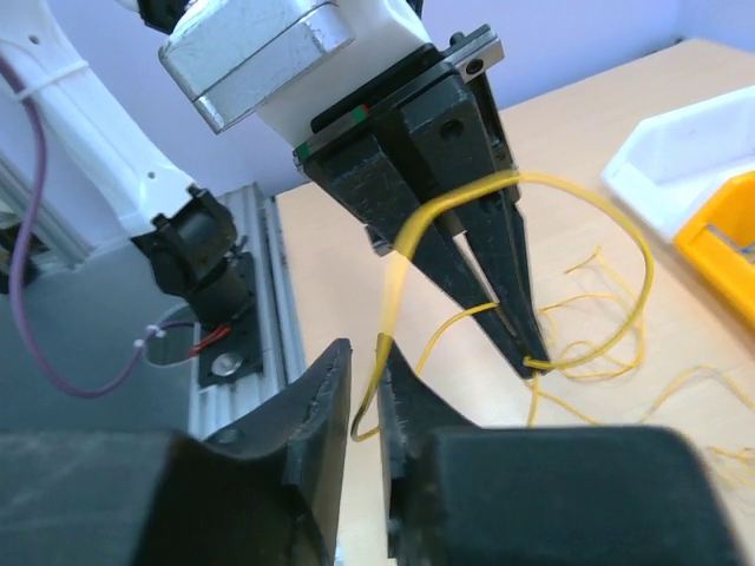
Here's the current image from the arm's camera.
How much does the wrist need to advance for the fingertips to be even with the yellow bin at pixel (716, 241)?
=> 0.180 m
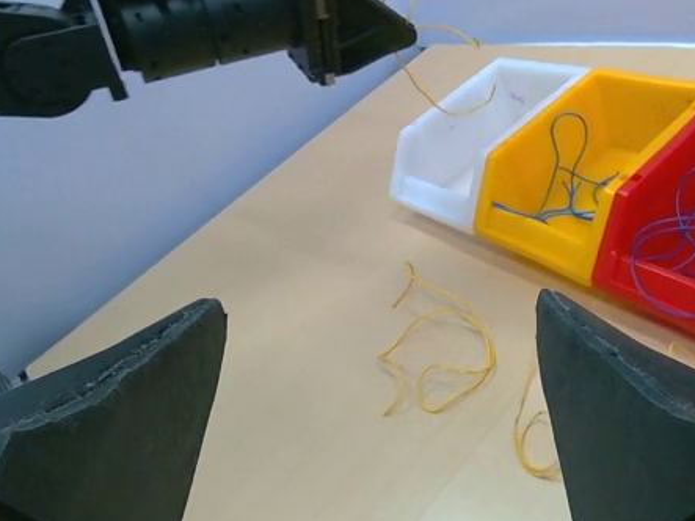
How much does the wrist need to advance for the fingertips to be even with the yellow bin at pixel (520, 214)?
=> 0.232 m
